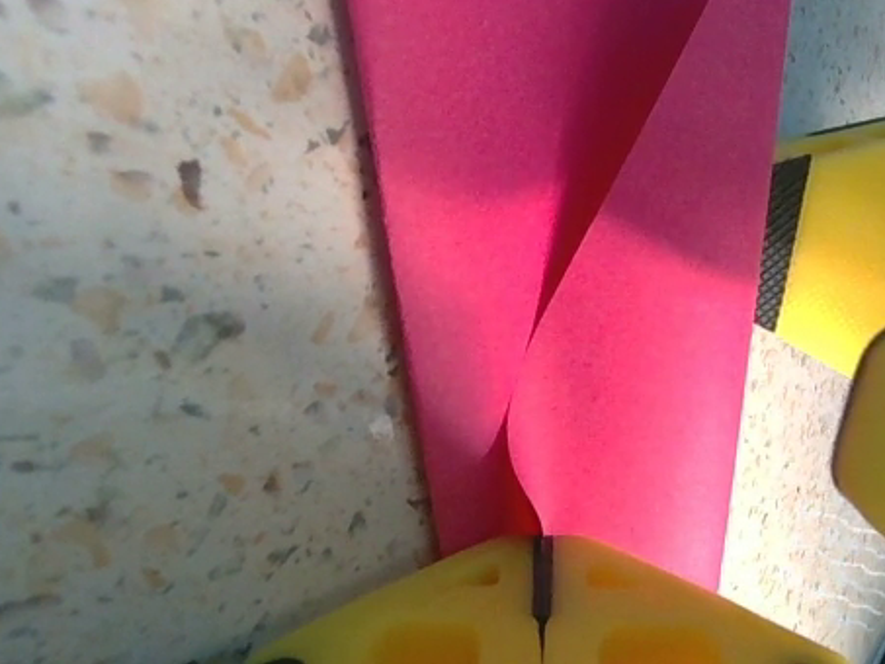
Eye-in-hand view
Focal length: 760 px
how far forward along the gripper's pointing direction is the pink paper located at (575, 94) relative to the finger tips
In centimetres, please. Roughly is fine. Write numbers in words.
two centimetres

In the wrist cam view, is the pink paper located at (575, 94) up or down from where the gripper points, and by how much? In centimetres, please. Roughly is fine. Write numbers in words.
five centimetres up

